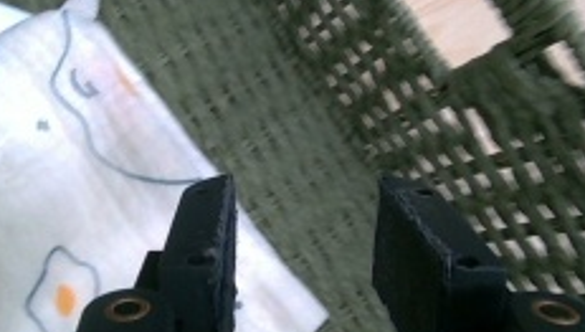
How much distance separates the camera from the spot at (535, 138), in millimetres? Reply in plain English.
Answer: 168 millimetres, roughly.
Which is the more faraway one, the spot at (82, 163) or the spot at (391, 249)? Reply in plain English.
Answer: Looks like the spot at (82, 163).
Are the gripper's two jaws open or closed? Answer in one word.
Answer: Open
When you look at this picture and think about how far things are from the camera, which would you say is nearer, the spot at (305, 16) or the spot at (62, 315)? Reply in plain English.
Answer: The nearer one is the spot at (62, 315).
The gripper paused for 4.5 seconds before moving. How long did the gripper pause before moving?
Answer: 4.5 seconds
Of the spot at (105, 214) and the spot at (348, 112), which is a longer way from the camera? Reply in plain English.
Answer: the spot at (348, 112)
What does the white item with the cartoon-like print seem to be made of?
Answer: It seems to be made of soft fabric.
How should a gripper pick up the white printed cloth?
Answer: Pinch it gently by an edge and lift slowly so that it doesn't snag.
